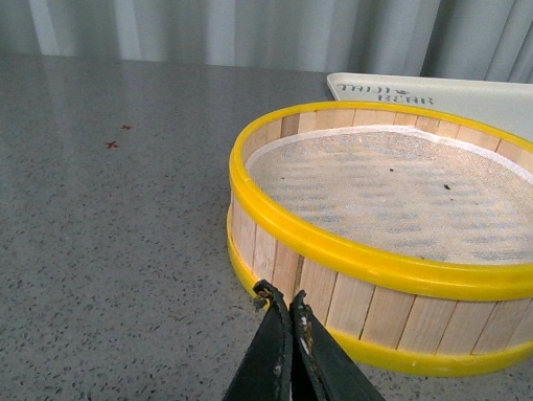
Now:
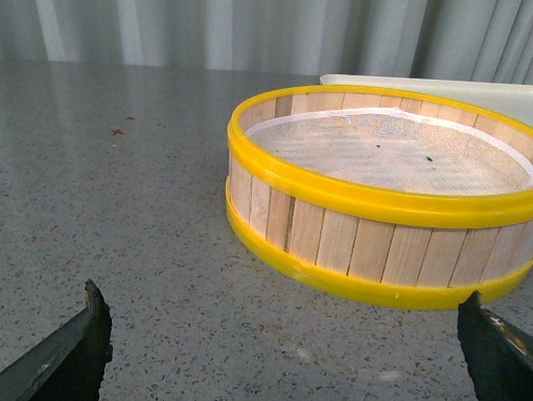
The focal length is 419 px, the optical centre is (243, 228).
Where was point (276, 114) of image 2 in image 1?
[282, 134]
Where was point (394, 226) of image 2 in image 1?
[415, 296]
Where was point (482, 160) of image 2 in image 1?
[504, 189]
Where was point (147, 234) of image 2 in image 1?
[142, 276]
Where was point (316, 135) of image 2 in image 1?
[324, 156]
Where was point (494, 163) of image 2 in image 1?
[518, 194]
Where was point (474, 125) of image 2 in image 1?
[497, 149]
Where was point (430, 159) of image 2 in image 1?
[447, 187]
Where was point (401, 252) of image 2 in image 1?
[421, 322]
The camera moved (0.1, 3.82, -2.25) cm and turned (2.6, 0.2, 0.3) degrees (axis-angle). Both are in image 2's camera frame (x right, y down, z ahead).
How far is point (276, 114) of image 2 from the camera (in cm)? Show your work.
Same point in image 1: (282, 134)
Lens distortion: small
Without the rotation = (282, 134) rotated by (-2.6, -0.2, -0.3) degrees = (280, 154)
Parallax in y = 154 - 114 = 40 px
Pixels from centre = 154 - 228 = -74 px
Depth = (focal length * move down - pixels from centre * move ahead) / parallax = (419 * 3.82 - (-74) * (-2.25)) / 40 = (1600.58 - 166.5) / 40 = 1434.08 / 40 = 35.9 cm
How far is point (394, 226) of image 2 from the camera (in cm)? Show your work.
Same point in image 1: (415, 296)
Lens distortion: small
Without the rotation = (415, 296) rotated by (-2.6, -0.2, -0.3) degrees = (415, 315)
Parallax in y = 315 - 226 = 89 px
Pixels from centre = 315 - 228 = 87 px
Depth = (focal length * move down - pixels from centre * move ahead) / parallax = (419 * 3.82 - 87 * (-2.25)) / 89 = (1600.58 - (-195.75)) / 89 = 1796.33 / 89 = 20.2 cm
